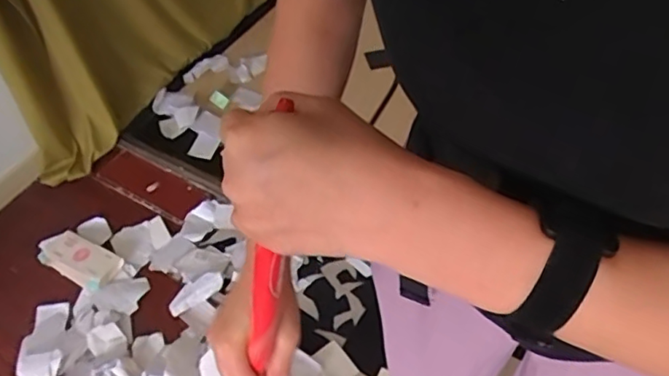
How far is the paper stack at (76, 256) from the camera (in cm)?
156.6
